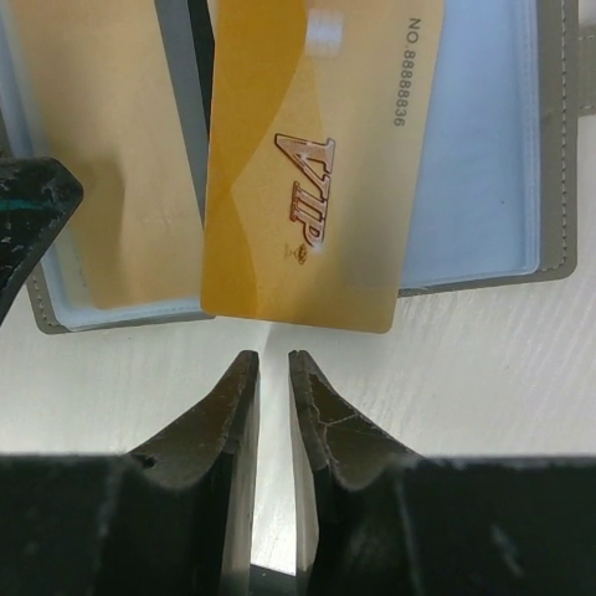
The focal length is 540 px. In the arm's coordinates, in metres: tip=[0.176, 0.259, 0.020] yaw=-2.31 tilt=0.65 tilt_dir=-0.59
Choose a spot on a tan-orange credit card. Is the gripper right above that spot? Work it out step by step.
Tan-orange credit card: at (322, 61)
Going straight down, the gripper lands at: (278, 341)
Offset right in the image ≈ 0.013 m
Offset up in the image ≈ 0.077 m
Image right, in the arm's axes = (cos(yaw), sin(yaw)) = (cos(-2.31), sin(-2.31)) = (-0.674, -0.739)
Image up, in the arm's axes = (-sin(yaw), cos(yaw)) = (0.739, -0.674)
Move = offset right × image right + offset up × image up = 0.013 × (-0.674, -0.739) + 0.077 × (0.739, -0.674) = (0.048, -0.062) m
New position = tip + move = (0.176, 0.259) + (0.048, -0.062) = (0.224, 0.197) m
Distance to move = √(0.048² + (-0.062)²) = 0.078 m
Lined up (within 0.02 m)? 0.078 ≥ 0.02, so no
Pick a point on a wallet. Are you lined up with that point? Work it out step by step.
Wallet: at (88, 71)
Going straight down, the gripper lands at: (278, 341)
Offset right in the image ≈ -0.047 m
Offset up in the image ≈ 0.076 m
Image right, in the arm's axes = (cos(yaw), sin(yaw)) = (cos(-2.31), sin(-2.31)) = (-0.674, -0.739)
Image up, in the arm's axes = (-sin(yaw), cos(yaw)) = (0.739, -0.674)
Move = offset right × image right + offset up × image up = -0.047 × (-0.674, -0.739) + 0.076 × (0.739, -0.674) = (0.088, -0.016) m
New position = tip + move = (0.176, 0.259) + (0.088, -0.016) = (0.264, 0.243) m
Distance to move = √(0.088² + (-0.016)²) = 0.089 m
Lined up (within 0.02 m)? 0.089 ≥ 0.02, so no
